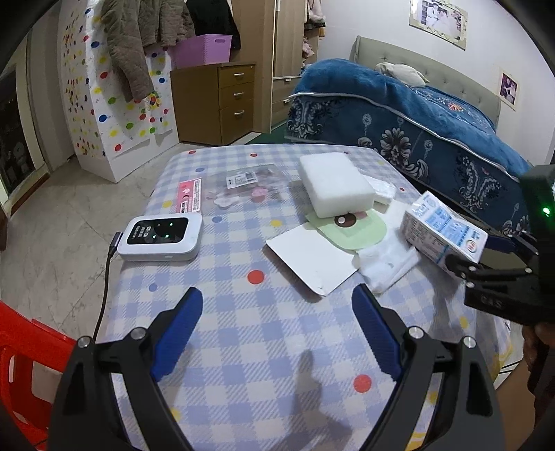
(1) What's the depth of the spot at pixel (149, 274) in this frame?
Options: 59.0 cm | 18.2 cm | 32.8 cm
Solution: 18.2 cm
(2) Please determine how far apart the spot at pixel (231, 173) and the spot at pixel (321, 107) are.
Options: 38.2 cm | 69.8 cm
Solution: 38.2 cm
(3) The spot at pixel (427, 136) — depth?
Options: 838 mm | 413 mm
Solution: 413 mm
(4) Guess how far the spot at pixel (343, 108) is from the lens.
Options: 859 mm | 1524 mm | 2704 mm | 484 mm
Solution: 484 mm
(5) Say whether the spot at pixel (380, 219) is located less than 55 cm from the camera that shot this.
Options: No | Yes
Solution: Yes
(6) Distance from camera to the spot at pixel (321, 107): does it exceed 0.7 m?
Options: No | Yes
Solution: No
